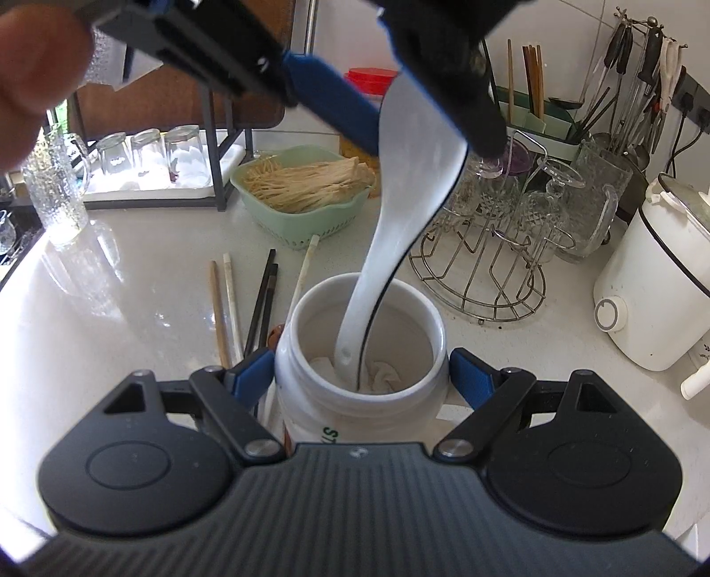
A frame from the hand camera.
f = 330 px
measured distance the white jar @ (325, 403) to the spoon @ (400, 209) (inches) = 2.9
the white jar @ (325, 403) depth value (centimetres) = 10.5
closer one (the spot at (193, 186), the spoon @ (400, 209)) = spoon @ (400, 209)
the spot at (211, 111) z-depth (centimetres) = 29.9
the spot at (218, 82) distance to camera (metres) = 0.088
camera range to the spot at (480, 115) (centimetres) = 7.5
